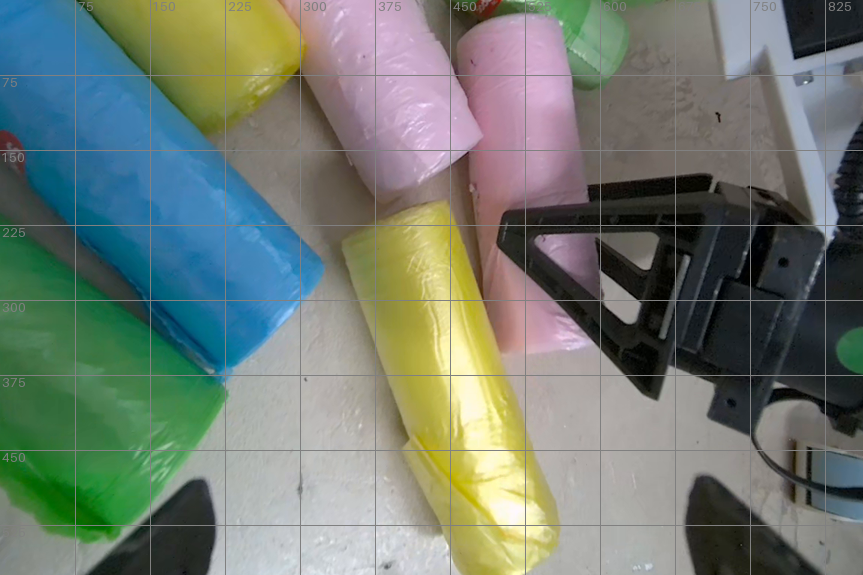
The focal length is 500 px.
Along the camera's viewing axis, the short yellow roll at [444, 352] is 18 cm out.
